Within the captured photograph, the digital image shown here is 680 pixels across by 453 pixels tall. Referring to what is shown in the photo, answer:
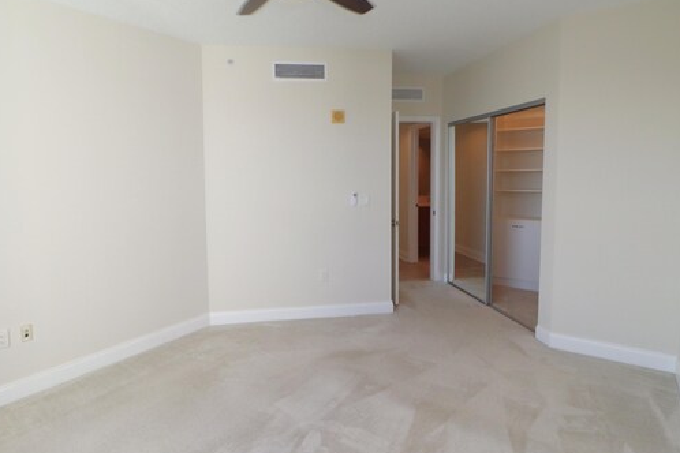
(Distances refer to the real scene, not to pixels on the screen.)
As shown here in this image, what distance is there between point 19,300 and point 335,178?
2.66 meters

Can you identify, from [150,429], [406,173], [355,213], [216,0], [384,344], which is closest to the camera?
[150,429]

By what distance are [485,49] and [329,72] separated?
1.53 m

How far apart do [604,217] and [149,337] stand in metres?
3.65

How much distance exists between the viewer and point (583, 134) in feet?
10.5

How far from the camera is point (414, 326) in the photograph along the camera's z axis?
3900 mm

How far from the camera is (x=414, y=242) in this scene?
651 cm

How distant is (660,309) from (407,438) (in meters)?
2.13

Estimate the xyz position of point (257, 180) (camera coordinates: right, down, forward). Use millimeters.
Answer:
(-781, -431, 3855)

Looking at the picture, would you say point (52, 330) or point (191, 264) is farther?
point (191, 264)

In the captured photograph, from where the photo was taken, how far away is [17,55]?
2448 millimetres

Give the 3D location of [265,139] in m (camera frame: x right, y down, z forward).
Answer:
(-0.70, -0.81, 3.82)

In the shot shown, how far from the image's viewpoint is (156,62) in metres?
3.28

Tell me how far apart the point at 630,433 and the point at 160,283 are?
332 cm

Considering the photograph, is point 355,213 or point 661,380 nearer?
point 661,380

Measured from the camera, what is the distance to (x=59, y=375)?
277 centimetres

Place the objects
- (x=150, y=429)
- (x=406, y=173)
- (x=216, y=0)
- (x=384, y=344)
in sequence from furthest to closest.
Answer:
(x=406, y=173) → (x=384, y=344) → (x=216, y=0) → (x=150, y=429)

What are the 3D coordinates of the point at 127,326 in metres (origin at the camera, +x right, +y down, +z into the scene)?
(-1.69, 0.80, 3.22)

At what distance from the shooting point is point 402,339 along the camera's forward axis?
142 inches

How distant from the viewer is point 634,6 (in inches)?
117

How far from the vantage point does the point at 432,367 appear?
3081 millimetres

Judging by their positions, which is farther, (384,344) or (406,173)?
(406,173)

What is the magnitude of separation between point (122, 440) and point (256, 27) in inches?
116
